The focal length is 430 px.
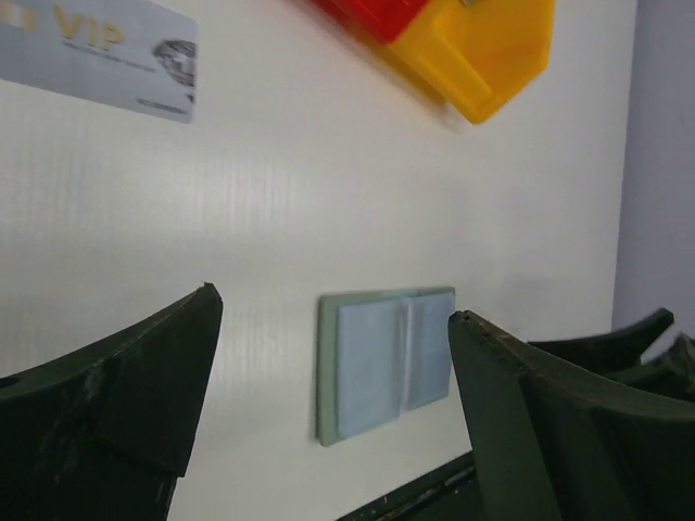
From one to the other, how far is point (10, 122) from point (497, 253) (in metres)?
0.41

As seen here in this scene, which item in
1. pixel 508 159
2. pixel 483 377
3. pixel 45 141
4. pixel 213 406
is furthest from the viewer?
pixel 508 159

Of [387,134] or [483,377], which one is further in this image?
[387,134]

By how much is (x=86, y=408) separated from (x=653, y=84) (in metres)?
0.93

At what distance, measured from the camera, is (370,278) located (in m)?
0.32

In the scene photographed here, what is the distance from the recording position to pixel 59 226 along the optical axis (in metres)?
0.18

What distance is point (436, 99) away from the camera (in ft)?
1.19

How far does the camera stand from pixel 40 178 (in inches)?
7.06

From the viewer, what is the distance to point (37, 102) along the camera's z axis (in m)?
0.18

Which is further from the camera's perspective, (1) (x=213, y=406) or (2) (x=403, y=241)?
(2) (x=403, y=241)

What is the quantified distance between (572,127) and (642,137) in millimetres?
274

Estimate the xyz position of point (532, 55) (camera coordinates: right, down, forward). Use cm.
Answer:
(14.2, -16.3, 32.8)

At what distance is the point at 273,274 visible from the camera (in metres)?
0.26

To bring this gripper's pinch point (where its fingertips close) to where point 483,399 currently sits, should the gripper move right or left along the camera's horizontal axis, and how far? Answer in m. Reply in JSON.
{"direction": "right", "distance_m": 0.042}

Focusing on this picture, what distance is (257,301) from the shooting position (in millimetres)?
255

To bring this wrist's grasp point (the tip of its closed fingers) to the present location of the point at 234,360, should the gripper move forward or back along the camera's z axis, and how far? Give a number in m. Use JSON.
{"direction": "forward", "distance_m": 0.098}

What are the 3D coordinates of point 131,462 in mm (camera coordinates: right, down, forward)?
(-47, 43, 91)

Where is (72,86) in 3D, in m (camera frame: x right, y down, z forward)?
(-0.122, -0.079, 0.185)

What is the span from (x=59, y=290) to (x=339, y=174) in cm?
17.8

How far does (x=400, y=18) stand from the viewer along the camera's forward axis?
0.864 ft

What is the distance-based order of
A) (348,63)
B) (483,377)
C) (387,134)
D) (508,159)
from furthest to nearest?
(508,159)
(387,134)
(348,63)
(483,377)

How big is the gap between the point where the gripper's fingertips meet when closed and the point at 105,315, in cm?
12.1

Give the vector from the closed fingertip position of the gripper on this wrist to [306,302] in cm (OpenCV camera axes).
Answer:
(-2.2, 0.5, 13.2)

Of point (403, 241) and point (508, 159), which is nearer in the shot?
point (403, 241)

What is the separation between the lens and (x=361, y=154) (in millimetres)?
306

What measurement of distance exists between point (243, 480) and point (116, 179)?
18.7cm

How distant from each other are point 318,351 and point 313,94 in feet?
0.56
